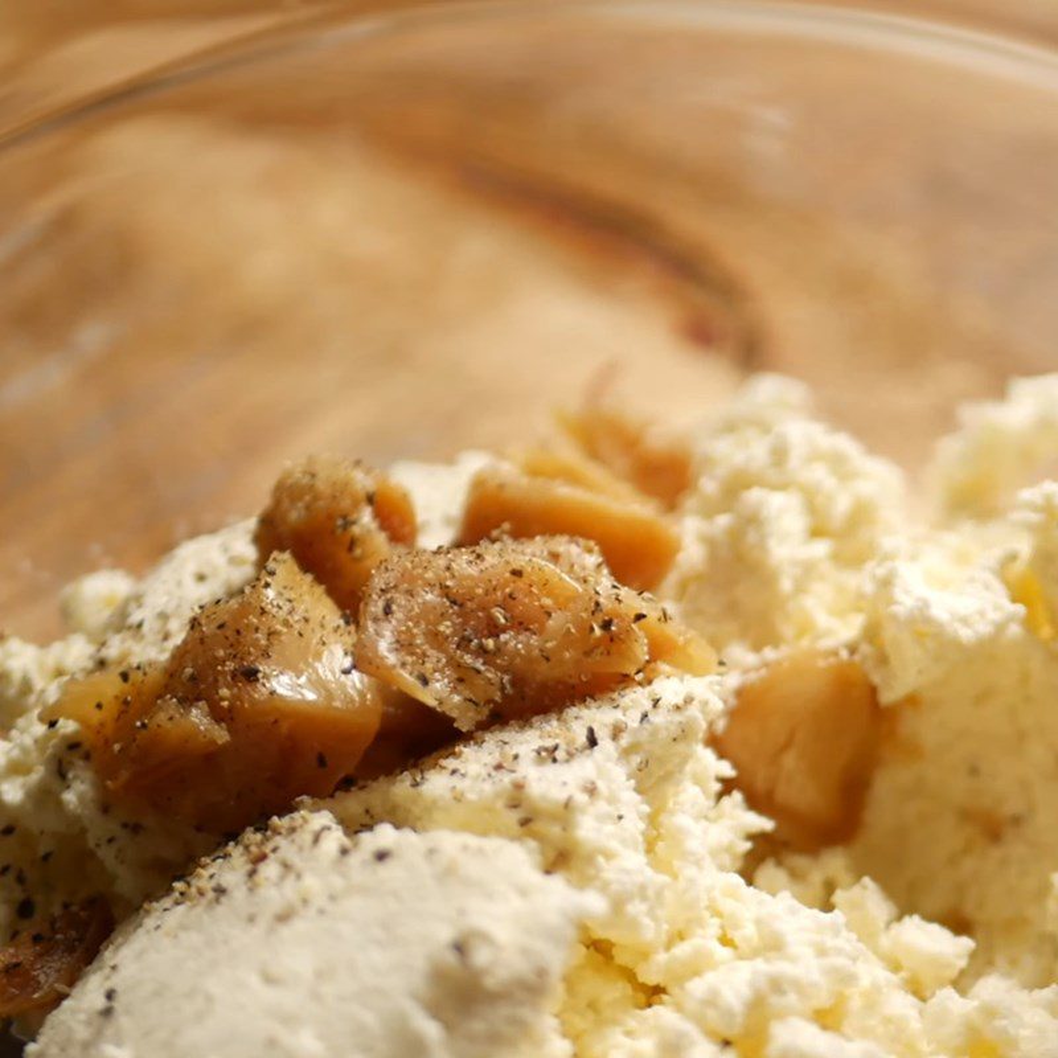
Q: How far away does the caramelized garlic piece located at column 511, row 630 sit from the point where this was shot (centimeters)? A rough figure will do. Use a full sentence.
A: The depth of the caramelized garlic piece located at column 511, row 630 is 14 centimeters.
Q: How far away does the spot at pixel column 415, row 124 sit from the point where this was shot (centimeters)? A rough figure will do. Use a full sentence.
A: The depth of the spot at pixel column 415, row 124 is 20 centimeters.
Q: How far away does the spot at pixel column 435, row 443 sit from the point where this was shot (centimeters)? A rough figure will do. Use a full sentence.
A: The depth of the spot at pixel column 435, row 443 is 20 centimeters.
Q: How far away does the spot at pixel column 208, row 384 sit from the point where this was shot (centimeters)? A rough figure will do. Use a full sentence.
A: The depth of the spot at pixel column 208, row 384 is 19 centimeters.
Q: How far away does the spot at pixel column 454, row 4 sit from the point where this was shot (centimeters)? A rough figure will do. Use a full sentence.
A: The depth of the spot at pixel column 454, row 4 is 20 centimeters.
